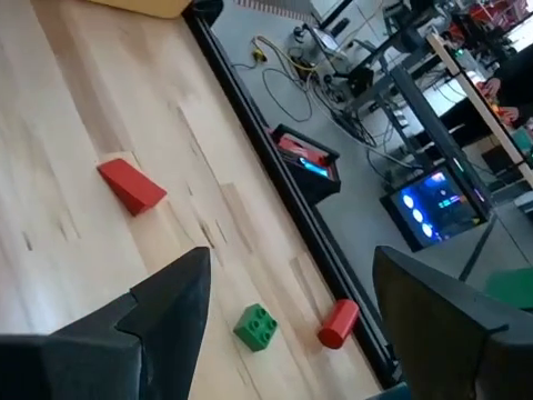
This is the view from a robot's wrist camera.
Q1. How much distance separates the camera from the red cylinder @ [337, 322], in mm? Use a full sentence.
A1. In this image, the depth of the red cylinder @ [337, 322] is roughly 420 mm.

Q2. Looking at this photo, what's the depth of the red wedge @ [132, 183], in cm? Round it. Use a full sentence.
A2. Along the camera's viewing axis, the red wedge @ [132, 183] is 34 cm out.

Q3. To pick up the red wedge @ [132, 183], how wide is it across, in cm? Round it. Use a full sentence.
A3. The red wedge @ [132, 183] is approximately 3 cm in width.

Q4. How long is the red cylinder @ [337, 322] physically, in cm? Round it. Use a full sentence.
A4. The longest visible dimension of the red cylinder @ [337, 322] is 7 cm.

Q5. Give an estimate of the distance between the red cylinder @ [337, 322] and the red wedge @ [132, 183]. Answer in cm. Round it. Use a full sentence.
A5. The distance of the red cylinder @ [337, 322] from the red wedge @ [132, 183] is about 28 cm.

